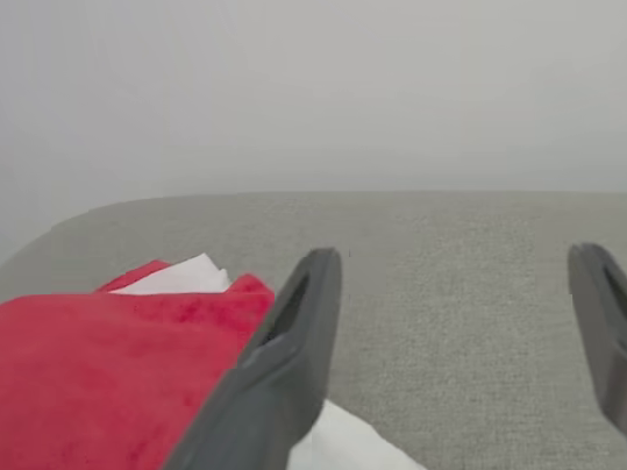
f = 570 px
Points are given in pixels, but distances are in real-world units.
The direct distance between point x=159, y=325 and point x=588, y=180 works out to 0.480 m.
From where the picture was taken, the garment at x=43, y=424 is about 0.206 m away.
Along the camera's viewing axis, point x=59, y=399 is 0.214 m out.
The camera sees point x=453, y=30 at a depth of 0.521 m.
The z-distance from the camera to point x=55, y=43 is 0.610 m.
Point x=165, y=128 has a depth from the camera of 0.638 m.
